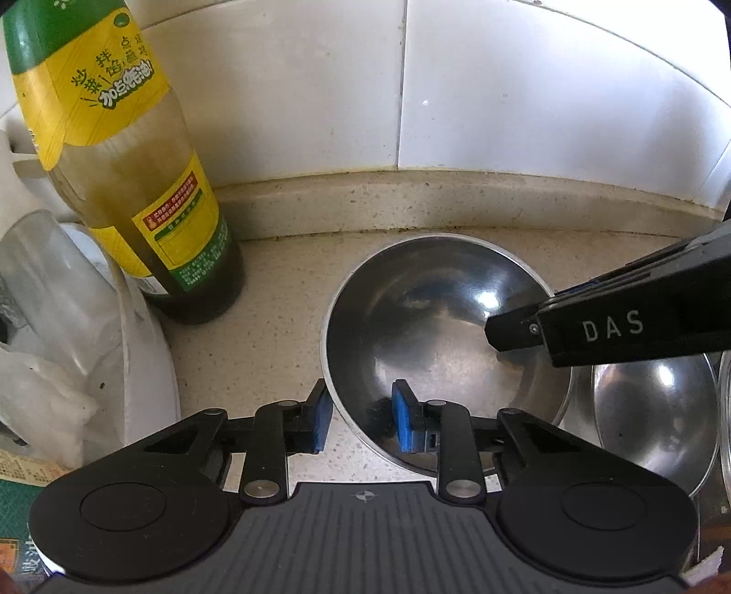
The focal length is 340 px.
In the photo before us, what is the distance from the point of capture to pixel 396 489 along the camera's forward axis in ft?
0.200

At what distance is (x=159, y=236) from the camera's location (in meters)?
0.134

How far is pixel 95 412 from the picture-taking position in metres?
0.130

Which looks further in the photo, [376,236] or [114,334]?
[376,236]

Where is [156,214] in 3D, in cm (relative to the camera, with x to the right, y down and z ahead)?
(-9.1, -4.2, 12.5)

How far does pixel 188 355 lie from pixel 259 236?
0.097 meters

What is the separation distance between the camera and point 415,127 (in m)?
0.183

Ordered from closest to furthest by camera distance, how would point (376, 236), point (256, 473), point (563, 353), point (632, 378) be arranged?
point (256, 473), point (563, 353), point (632, 378), point (376, 236)

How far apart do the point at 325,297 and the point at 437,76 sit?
0.149 meters

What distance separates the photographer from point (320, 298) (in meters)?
0.214

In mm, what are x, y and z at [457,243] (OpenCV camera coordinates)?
(44, -31, 156)

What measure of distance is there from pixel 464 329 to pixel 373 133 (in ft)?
0.412

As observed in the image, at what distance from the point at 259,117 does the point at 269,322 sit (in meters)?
0.124

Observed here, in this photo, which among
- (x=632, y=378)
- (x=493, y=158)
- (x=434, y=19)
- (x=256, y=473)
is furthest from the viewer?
(x=493, y=158)

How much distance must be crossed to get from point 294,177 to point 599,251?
0.248 metres

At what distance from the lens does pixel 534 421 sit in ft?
0.279

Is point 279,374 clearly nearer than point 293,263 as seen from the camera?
Yes

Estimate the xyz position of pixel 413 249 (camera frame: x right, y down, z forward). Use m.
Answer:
(0.023, -0.028, 0.156)

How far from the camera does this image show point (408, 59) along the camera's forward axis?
0.143 metres

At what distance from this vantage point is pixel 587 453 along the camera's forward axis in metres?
0.064

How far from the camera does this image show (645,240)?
0.799 feet

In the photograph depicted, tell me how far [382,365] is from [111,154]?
0.145 m

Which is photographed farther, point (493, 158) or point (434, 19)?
point (493, 158)
